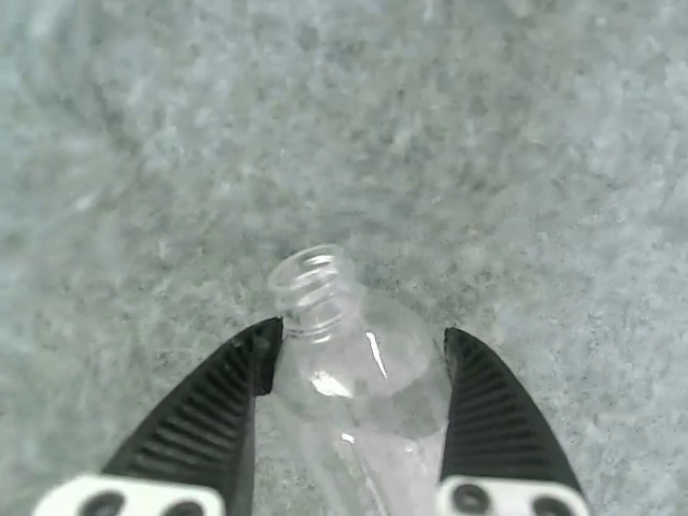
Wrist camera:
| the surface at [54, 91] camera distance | 0.112 m |
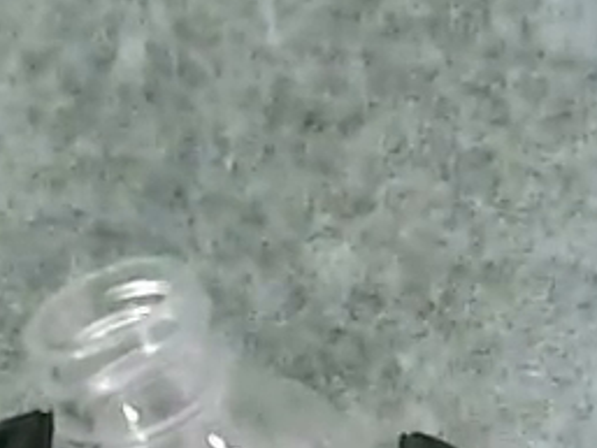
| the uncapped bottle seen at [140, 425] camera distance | 0.133 m |
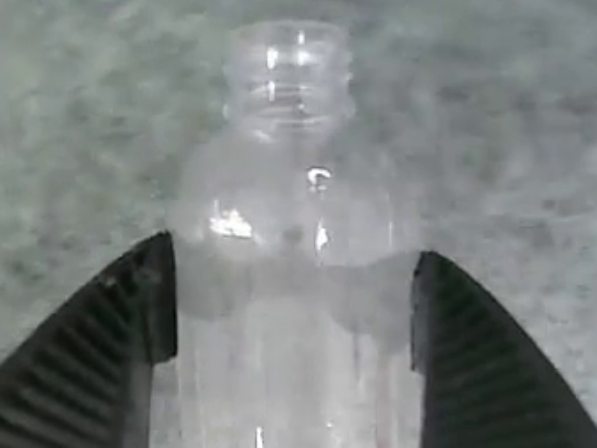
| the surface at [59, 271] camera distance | 0.153 m |
